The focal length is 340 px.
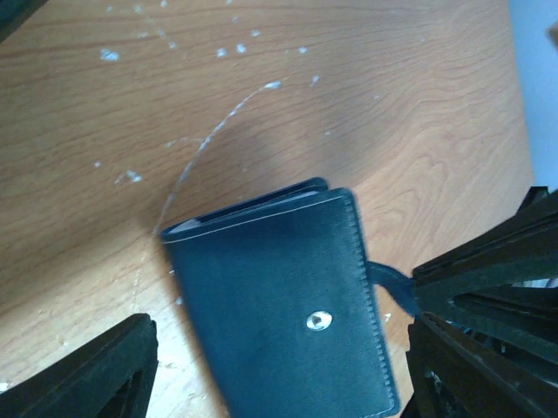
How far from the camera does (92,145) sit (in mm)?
125

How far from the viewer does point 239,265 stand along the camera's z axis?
5.30 inches

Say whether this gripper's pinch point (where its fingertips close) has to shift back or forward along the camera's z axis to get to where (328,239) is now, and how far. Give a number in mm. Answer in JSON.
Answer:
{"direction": "forward", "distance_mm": 38}

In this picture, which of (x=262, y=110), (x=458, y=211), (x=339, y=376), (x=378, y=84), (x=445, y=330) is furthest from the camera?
(x=458, y=211)

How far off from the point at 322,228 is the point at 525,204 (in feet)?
1.67

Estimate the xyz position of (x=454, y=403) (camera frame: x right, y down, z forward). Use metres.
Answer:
(0.041, 0.045, 0.078)

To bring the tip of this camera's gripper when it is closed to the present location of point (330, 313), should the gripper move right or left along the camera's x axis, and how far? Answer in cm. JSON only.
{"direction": "right", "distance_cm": 2.1}

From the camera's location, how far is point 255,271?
13.5cm

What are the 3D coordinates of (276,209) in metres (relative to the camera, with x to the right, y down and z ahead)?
(0.000, 0.000, 0.130)

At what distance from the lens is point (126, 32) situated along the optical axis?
134mm

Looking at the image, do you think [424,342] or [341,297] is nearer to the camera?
[424,342]

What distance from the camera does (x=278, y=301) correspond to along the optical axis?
0.453 feet

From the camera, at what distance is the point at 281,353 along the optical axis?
143 mm

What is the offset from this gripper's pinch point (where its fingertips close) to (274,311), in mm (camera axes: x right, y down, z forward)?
(-2, 7, 44)

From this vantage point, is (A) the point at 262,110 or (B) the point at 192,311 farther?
(A) the point at 262,110

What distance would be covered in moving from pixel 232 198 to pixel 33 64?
91 millimetres

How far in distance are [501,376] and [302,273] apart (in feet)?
0.27

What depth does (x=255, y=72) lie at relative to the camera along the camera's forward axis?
6.90 inches

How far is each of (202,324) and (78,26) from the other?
123mm

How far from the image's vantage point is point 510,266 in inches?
4.73

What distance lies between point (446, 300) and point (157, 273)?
0.396 feet

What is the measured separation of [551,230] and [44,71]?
18.6cm

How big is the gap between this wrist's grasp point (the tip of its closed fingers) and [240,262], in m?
0.04

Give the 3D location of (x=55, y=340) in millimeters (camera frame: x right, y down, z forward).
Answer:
(-76, 45, 117)

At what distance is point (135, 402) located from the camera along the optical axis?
0.282ft

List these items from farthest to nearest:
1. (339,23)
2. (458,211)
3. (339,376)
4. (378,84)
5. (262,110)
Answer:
(458,211), (378,84), (339,23), (262,110), (339,376)
